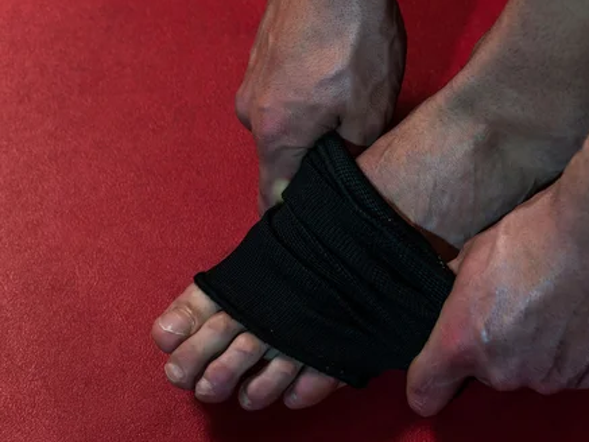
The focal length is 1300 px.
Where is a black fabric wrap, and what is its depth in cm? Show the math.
Pixel: (334, 274)
Edge pixels: (264, 214), (421, 346)
Apparent span = √((421 − 264)² + (346 − 214)²) = 205 px
Actual span ≈ 10.5 cm
Depth = focal length × actual span ÷ apparent span = 1300 × 10.5 ÷ 205 = 66.6 cm
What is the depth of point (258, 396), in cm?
67.4
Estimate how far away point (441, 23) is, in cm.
84.9
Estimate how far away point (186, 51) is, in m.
0.824
